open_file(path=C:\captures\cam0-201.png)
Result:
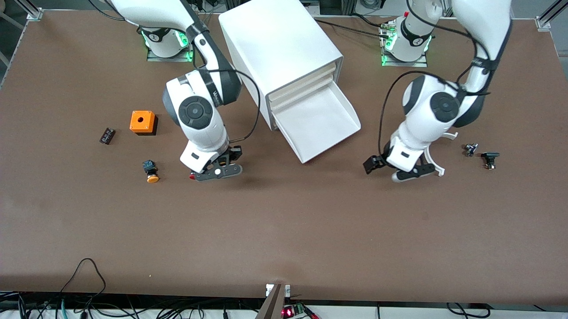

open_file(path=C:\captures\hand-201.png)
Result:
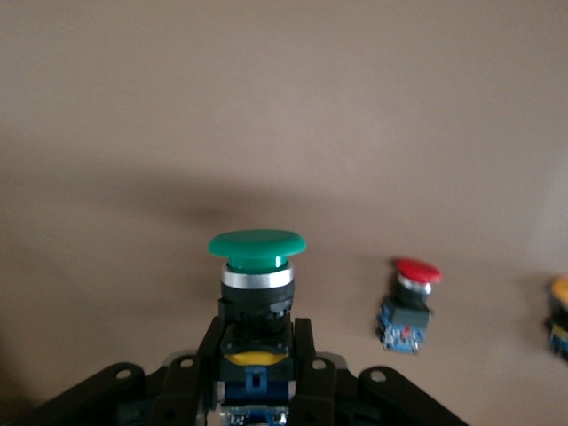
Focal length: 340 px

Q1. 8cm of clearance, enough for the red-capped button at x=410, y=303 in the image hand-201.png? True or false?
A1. True

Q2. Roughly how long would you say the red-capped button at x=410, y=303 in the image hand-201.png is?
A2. Approximately 8.2cm

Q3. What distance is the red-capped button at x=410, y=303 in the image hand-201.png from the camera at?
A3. Approximately 29.9cm

